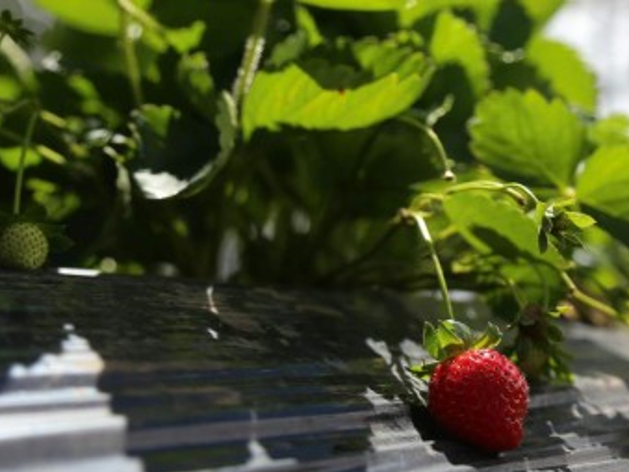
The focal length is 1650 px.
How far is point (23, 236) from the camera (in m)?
0.479
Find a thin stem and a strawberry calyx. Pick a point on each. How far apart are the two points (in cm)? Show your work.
Thin stem: at (435, 262), depth ~ 50.6 cm
Strawberry calyx: at (453, 342), depth ~ 46.5 cm
Difference across the image ~ 2.6 cm
Depth difference = 50.6 - 46.5 = 4.1 cm
Distance = sqrt(difference across the image**2 + depth difference**2) = sqrt(2.6**2 + 4.1**2) = 4.9 cm
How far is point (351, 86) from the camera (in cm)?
50.9
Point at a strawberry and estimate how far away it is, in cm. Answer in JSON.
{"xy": [475, 389], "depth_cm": 44.9}
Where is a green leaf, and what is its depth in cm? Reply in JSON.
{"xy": [338, 90], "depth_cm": 50.7}
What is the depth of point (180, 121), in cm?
53.1
